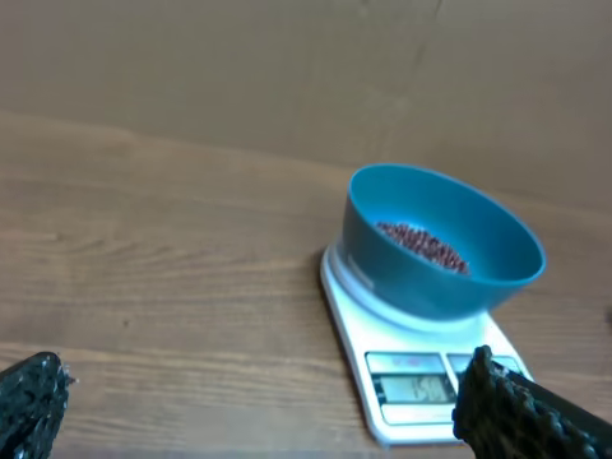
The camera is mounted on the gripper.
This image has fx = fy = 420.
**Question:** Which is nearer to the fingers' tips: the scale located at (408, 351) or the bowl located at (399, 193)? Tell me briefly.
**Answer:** The scale.

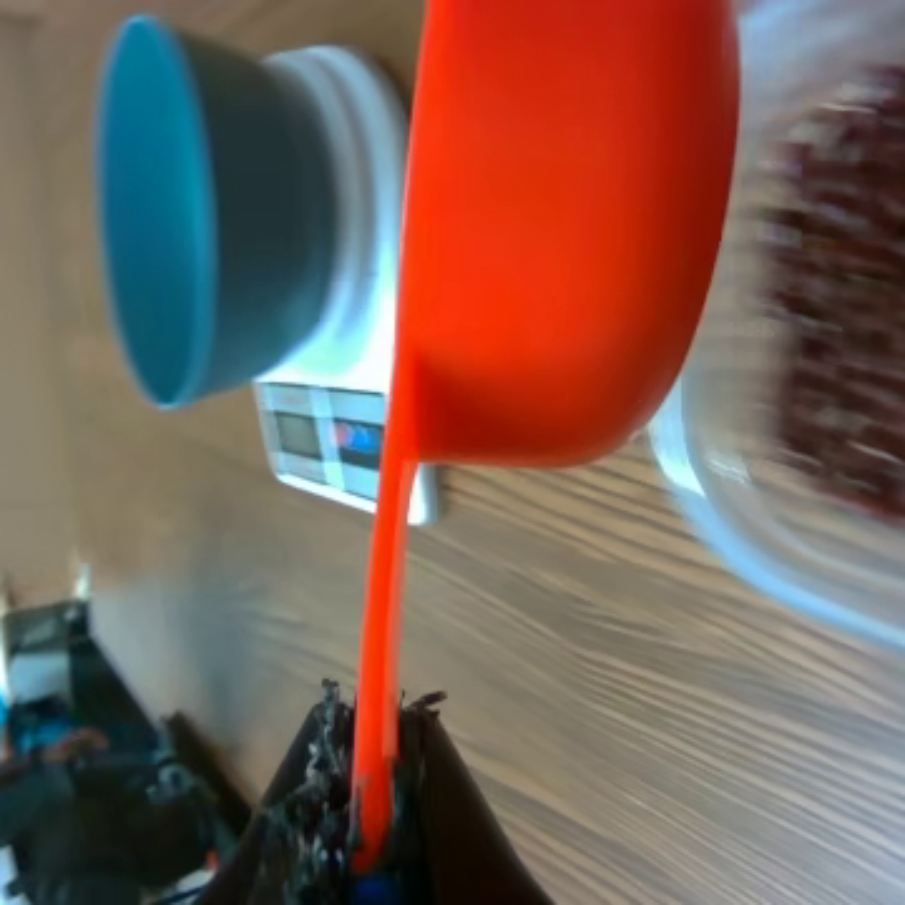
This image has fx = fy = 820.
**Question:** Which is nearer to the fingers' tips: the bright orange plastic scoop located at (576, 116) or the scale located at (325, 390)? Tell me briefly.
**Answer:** The bright orange plastic scoop.

